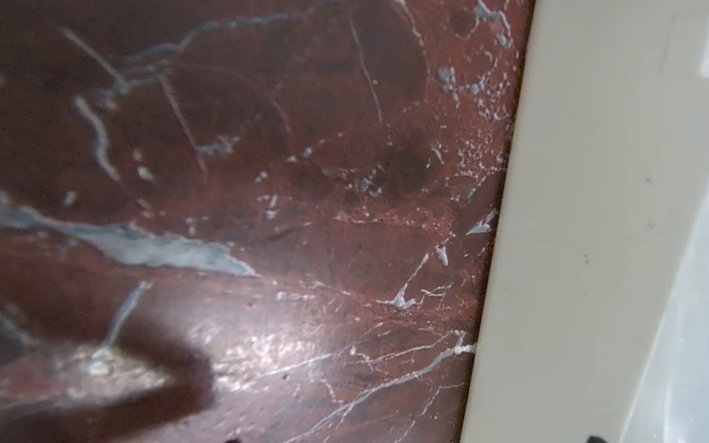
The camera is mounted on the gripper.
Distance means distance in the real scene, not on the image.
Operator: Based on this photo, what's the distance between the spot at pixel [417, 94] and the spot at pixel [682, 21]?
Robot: 0.068 metres
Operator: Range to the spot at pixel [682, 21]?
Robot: 0.083 metres
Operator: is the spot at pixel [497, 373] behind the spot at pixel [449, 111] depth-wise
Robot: yes
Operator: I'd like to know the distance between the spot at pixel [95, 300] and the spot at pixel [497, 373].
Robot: 0.134 metres
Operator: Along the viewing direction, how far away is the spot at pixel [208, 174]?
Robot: 0.093 metres
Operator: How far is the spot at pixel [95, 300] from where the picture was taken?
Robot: 0.089 metres
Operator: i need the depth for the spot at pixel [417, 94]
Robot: 0.114 metres
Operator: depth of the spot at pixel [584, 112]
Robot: 0.107 metres
